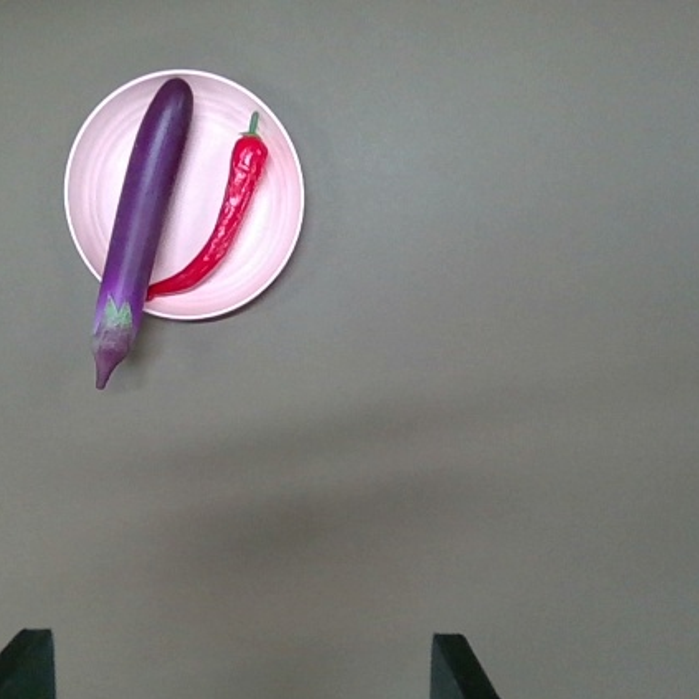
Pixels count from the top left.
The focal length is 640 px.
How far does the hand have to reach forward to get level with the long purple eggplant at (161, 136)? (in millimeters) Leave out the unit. 350
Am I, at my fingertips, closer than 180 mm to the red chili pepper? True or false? false
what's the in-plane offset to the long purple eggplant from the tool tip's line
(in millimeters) 87 to the left / 239 up
